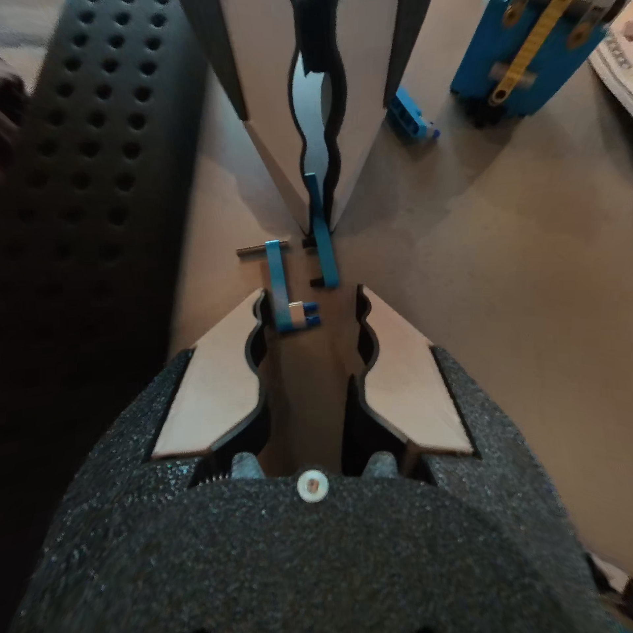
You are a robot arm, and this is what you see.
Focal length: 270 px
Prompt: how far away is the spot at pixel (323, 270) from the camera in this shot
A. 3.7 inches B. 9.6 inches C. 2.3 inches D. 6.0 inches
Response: D

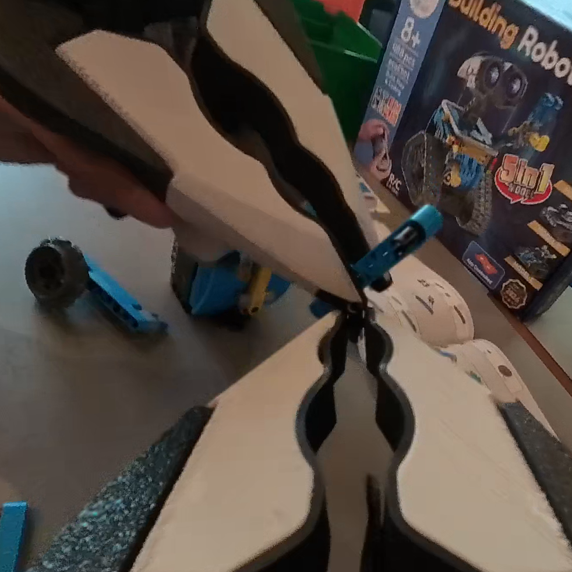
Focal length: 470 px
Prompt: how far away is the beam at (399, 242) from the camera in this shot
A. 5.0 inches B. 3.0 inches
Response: A

